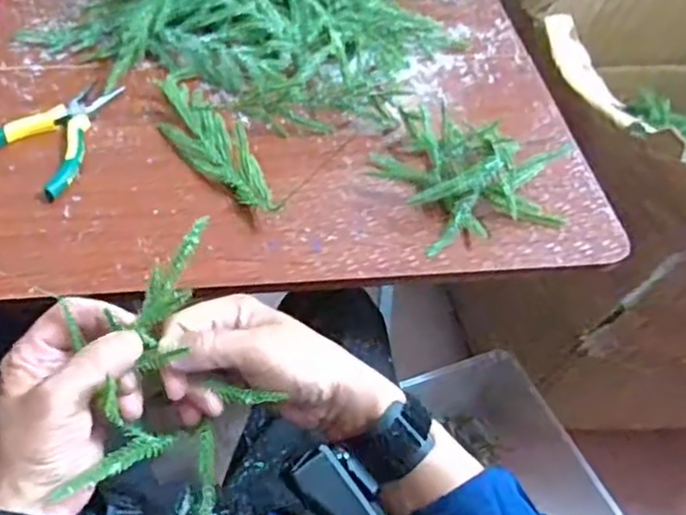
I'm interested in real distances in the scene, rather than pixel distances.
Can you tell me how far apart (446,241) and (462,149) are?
3.88 inches

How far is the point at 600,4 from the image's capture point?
108.4 centimetres

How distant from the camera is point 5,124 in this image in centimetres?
56.7

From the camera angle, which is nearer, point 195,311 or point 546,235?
point 195,311

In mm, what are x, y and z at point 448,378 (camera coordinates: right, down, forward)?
(154, 190, 1027)

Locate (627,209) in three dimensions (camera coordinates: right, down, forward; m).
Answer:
(0.316, -0.051, 0.805)

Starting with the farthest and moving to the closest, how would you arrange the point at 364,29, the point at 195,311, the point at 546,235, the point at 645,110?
the point at 645,110 > the point at 364,29 > the point at 546,235 > the point at 195,311

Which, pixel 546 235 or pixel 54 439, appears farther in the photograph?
pixel 546 235

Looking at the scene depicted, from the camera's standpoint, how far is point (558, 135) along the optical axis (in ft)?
2.269

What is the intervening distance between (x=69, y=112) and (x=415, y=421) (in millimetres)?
431

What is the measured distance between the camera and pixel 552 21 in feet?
2.904

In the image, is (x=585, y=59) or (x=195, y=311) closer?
(x=195, y=311)

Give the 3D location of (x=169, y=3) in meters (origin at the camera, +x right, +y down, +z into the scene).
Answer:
(-0.179, -0.253, 0.652)

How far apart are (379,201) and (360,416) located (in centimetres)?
26.2

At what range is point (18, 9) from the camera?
0.687 meters

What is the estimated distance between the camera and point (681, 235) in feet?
2.478

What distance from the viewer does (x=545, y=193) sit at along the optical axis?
644mm

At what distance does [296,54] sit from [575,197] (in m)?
0.297

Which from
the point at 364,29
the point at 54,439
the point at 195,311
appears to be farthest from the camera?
the point at 364,29

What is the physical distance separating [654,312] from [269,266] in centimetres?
50.0

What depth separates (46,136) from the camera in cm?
57.8

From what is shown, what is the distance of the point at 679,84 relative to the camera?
4.267ft

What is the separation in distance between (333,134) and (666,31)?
794 mm
